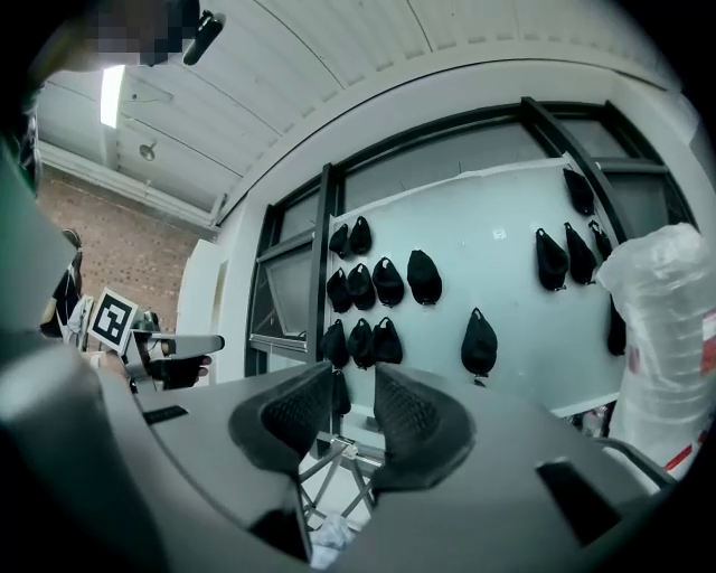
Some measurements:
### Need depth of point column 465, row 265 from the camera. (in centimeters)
70.9 cm.

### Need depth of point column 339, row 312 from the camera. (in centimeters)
102.1 cm.

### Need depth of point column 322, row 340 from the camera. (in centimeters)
93.9 cm.

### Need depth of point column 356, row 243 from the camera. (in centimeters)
101.9 cm.

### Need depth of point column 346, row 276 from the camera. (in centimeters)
105.6 cm.

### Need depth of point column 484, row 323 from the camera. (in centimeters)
55.6 cm.

